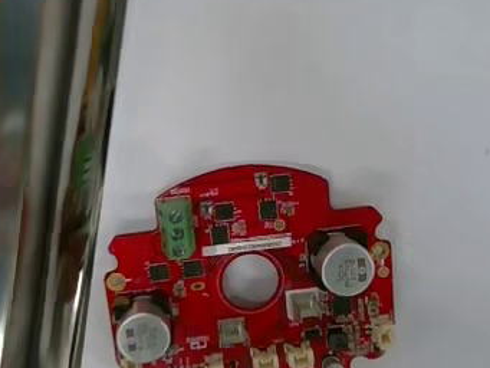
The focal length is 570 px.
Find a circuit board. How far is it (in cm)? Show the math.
Location: (247, 302)
Edges: (109, 303), (392, 295)
Size in the image = sqrt((392 - 109)**2 + (303 - 295)**2) = 283 px
Physical size ~ 9.1 cm
Distance from the camera = focal length * physical size / size in the image = 570 * 9.1 / 283 = 18.3 cm
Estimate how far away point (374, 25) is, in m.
0.164
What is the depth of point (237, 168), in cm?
17.3
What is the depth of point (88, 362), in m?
0.192
